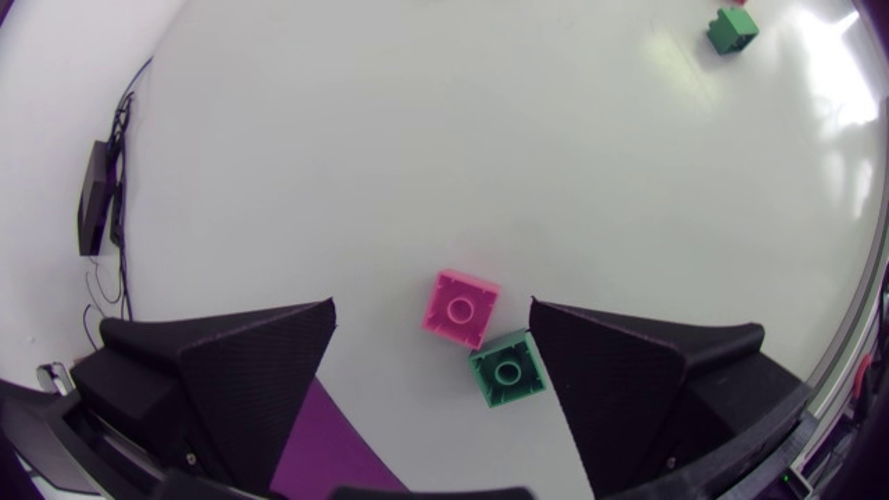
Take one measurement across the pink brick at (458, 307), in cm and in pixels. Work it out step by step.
Real size ~ 3.1 cm
Edge pixels: (431, 298), (489, 318)
Apparent size = sqrt((489 - 431)**2 + (318 - 298)**2) = 61 px
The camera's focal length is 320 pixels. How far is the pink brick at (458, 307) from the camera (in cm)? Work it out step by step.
Depth = focal length * real size / apparent size = 320 * 3.1 / 61 = 16.3 cm
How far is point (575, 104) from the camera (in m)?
0.16
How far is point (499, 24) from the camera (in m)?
0.17
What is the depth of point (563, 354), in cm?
8.3
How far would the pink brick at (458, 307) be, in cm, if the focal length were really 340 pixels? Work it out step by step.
Depth = focal length * real size / apparent size = 340 * 3.1 / 61 = 17.3 cm
